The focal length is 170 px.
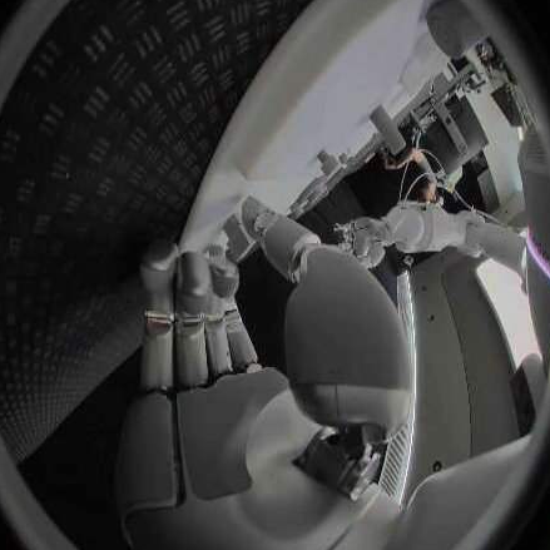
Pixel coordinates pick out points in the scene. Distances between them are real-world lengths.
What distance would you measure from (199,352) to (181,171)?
75mm

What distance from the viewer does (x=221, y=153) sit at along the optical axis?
6.7 centimetres

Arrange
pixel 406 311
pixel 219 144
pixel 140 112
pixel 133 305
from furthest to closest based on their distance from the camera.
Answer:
1. pixel 406 311
2. pixel 133 305
3. pixel 219 144
4. pixel 140 112

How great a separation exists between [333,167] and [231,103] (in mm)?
88

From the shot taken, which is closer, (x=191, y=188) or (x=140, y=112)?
(x=140, y=112)

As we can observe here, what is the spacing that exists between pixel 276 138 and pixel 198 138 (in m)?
0.03

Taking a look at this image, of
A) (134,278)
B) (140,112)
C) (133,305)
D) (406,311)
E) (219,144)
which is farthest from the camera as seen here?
(406,311)

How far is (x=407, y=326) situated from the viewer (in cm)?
171.5

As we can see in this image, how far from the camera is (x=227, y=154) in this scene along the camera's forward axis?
67mm

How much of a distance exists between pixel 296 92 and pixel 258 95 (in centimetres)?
1.4

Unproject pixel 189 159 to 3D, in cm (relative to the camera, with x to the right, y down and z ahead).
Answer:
(-3.7, -4.1, 6.1)

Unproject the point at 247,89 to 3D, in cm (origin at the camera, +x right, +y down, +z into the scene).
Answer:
(-1.0, -6.1, 5.2)

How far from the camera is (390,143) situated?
0.12m

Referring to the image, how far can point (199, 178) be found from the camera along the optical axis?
76 millimetres

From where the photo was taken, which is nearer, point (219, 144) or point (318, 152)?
point (219, 144)

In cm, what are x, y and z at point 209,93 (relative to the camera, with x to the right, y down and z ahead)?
(-2.2, -5.1, 4.3)

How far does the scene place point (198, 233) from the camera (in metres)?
0.11

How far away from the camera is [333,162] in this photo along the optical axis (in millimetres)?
113

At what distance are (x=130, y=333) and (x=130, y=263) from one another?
0.414ft

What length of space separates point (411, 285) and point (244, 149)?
289.9cm

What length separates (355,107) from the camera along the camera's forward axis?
0.08m

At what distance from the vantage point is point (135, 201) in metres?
0.05

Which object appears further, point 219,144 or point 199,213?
point 199,213
